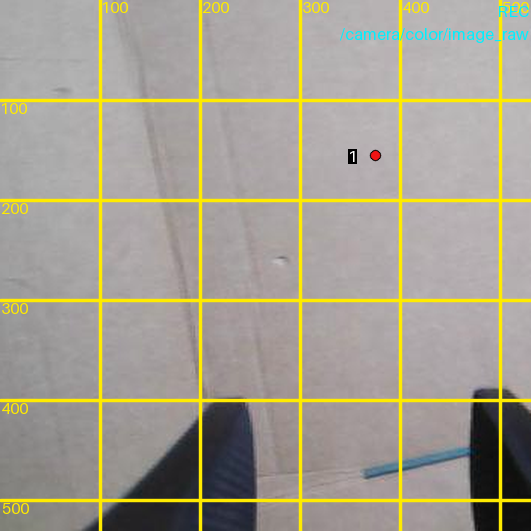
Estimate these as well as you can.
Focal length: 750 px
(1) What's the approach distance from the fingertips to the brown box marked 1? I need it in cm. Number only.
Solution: 21.7
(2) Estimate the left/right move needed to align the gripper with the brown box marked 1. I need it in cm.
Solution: right: 1.0
